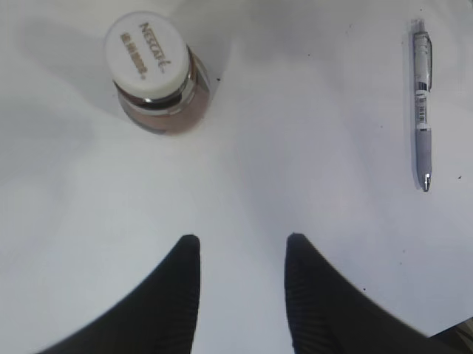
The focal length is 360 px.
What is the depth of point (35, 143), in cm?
29.2
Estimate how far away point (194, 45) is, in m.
0.301
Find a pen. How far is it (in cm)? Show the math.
Location: (423, 44)
Edges: (422, 20), (425, 191)
Apparent size = √((425 - 422)² + (191 - 20)²) = 171 px
True size ≈ 15.0 cm
Distance from the camera = focal length × true size / apparent size = 360 × 15.0 / 171 = 31.6 cm
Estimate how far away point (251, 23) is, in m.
0.305
